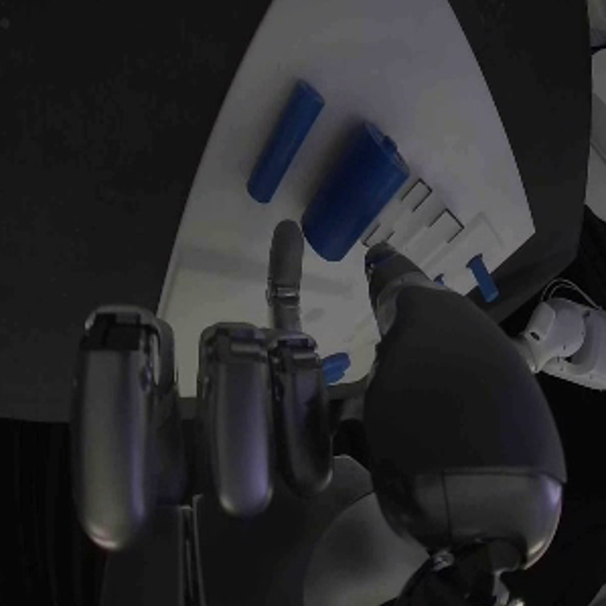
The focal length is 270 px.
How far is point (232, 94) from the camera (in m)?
0.100
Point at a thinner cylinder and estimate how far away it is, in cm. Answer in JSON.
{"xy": [284, 142], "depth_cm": 11.2}
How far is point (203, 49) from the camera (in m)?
0.086
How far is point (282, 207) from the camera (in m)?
0.156
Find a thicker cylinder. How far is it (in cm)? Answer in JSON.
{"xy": [355, 189], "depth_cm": 12.9}
